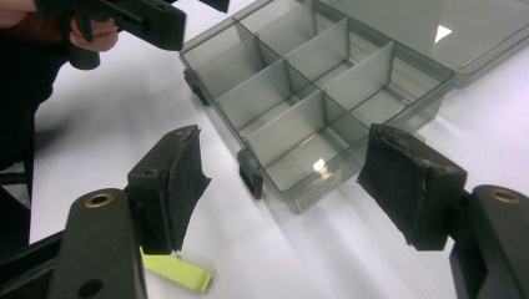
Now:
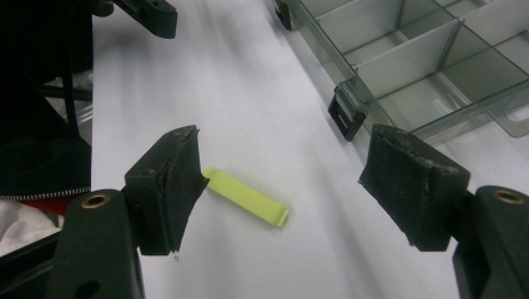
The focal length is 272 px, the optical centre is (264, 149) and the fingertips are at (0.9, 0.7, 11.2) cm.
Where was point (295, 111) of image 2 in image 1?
[214, 178]
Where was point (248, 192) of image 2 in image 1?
[173, 263]
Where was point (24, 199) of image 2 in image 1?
out of view
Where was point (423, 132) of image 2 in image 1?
[297, 190]
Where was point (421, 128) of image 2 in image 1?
[295, 186]
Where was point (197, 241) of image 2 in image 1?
out of view
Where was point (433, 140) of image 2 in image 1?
[320, 189]
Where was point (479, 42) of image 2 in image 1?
[338, 107]
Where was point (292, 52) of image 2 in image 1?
[211, 124]
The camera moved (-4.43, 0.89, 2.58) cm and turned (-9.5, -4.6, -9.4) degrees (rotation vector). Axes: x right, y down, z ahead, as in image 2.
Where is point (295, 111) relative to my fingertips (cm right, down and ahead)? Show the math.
Match in image 1: (214, 178)
Lens distortion: small
Corrected for the turn = (214, 178) rotated by (9.5, 4.6, 9.4) degrees = (236, 126)
Parallax in x = 236 − 295 = -59 px
Pixels from centre = 236 − 264 = -28 px
Depth = (focal length × move right − pixels from centre × move ahead) ÷ parallax = (272 × (-4.43) − (-28) × 2.58) ÷ (-59) = (-1204.96 − (-72.24)) ÷ (-59) = -1132.72 ÷ (-59) = 19.2 cm
Right of the camera = (x − centre x) × depth ÷ focal length = (295 − 264) × 19.2 ÷ 272 = 2.2 cm
Down from the camera = (y − centre y) × depth ÷ focal length = (111 − 149) × 19.2 ÷ 272 = -2.7 cm
Offset = (right, down, depth) − fingertips = (2.2, -2.7, 19.2) − (0.9, 0.7, 11.2) = (1.3, -3.4, 8.0) cm
Would the fingertips close on that exact spot? no
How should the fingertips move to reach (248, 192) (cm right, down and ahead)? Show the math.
Match in image 1: (173, 263)
Lens distortion: small
Corrected for the turn = (173, 263) rotated by (9.5, 4.6, 9.4) degrees = (188, 198)
Parallax in x = 188 − 248 = -60 px
Pixels from centre = 188 − 264 = -76 px
Depth = (focal length × move right − pixels from centre × move ahead) ÷ parallax = (272 × (-4.43) − (-76) × 2.58) ÷ (-60) = (-1204.96 − (-196.08)) ÷ (-60) = -1008.88 ÷ (-60) = 16.8 cm
Right of the camera = (x − centre x) × depth ÷ focal length = (248 − 264) × 16.8 ÷ 272 = -1.0 cm
Down from the camera = (y − centre y) × depth ÷ focal length = (192 − 149) × 16.8 ÷ 272 = 2.7 cm
Offset = (right, down, depth) − fingertips = (-1.0, 2.7, 16.8) − (0.9, 0.7, 11.2) = (-1.9, 2.0, 5.6) cm
Would the fingertips close on that exact spot? no
